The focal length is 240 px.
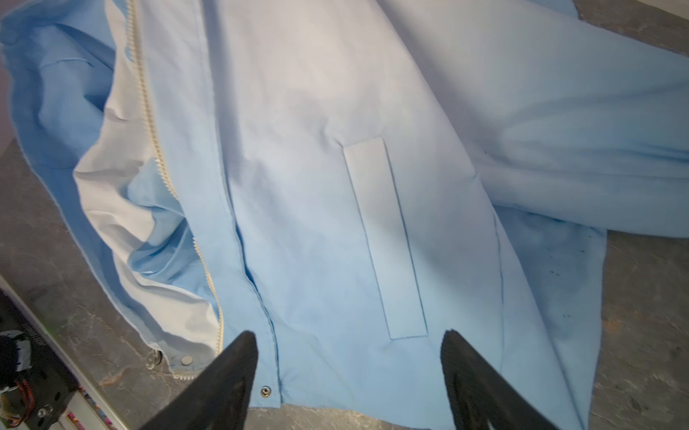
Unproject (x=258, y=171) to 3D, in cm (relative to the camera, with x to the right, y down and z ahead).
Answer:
(-6.7, -2.6, 18.3)

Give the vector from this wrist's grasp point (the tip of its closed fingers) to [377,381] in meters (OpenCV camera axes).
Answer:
(0.026, 0.086, 0.108)

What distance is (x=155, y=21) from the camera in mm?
166

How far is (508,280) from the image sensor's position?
0.18 meters

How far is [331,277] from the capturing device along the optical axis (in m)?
0.19

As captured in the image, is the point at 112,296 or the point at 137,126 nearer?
the point at 137,126

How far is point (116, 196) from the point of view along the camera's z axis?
210 millimetres

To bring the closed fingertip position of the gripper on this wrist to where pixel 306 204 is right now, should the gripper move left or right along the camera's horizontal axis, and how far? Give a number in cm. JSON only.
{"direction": "left", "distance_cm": 3.0}

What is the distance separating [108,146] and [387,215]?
0.25 meters

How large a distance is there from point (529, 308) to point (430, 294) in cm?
7.3

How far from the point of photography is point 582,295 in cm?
20.6

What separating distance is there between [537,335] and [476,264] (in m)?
0.07

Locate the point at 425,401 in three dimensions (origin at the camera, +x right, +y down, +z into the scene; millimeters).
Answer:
(64, 149, 198)

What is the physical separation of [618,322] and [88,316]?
610mm

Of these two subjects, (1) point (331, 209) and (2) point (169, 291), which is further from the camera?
(2) point (169, 291)

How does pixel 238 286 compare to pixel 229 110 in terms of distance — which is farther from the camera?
pixel 238 286

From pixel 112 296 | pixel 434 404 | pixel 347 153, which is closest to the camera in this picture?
pixel 347 153

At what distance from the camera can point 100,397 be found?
0.30m

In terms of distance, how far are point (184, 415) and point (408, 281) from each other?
152 mm

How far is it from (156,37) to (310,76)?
0.11 metres

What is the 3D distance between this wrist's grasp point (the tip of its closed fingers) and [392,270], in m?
0.10

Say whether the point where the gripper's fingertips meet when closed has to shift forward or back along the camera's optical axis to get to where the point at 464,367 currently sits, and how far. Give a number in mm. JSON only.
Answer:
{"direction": "back", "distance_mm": 24}

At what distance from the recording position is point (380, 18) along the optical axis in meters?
0.17

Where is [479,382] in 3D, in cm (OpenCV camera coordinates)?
(3.6, 4.4, 6.5)

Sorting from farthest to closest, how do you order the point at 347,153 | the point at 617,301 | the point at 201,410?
the point at 617,301 > the point at 347,153 > the point at 201,410

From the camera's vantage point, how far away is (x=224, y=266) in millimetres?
205

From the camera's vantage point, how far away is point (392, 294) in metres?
0.19
